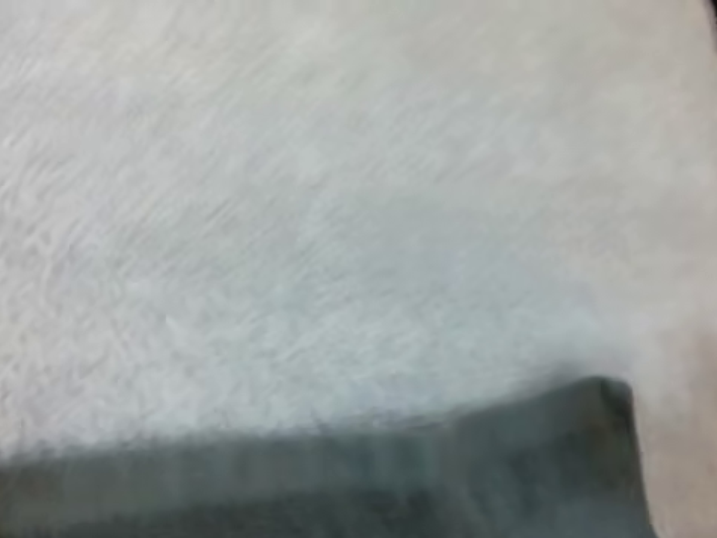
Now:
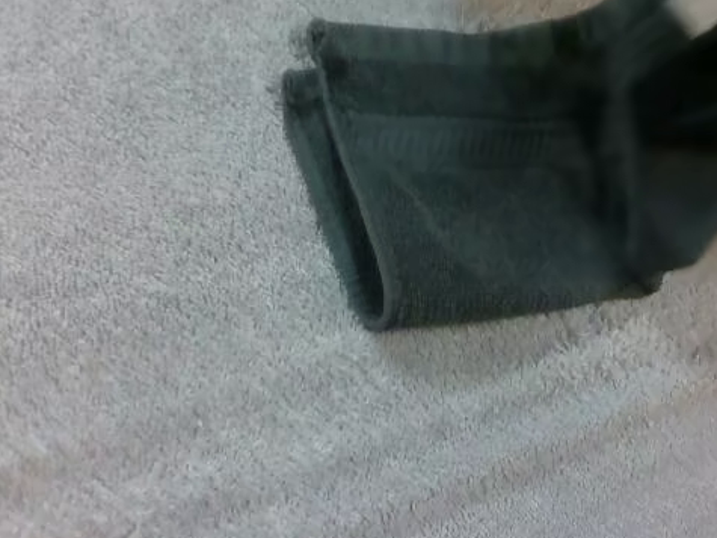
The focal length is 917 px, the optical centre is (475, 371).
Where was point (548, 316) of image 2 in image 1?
out of view
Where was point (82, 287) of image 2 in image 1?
out of view
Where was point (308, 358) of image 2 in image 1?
out of view
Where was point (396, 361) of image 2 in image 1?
out of view
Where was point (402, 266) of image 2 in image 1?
out of view
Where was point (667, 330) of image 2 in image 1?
out of view
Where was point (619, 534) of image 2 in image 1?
out of view
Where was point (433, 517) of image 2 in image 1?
out of view
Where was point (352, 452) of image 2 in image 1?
out of view
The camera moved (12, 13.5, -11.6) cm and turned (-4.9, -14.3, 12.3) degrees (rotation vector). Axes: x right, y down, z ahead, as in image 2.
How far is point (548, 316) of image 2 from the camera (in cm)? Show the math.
Match in image 1: out of view, so can't triangulate
Depth by eye ≈ 42.8 cm
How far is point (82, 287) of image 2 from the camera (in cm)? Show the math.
Match in image 1: out of view, so can't triangulate
Depth by eye ≈ 32.4 cm
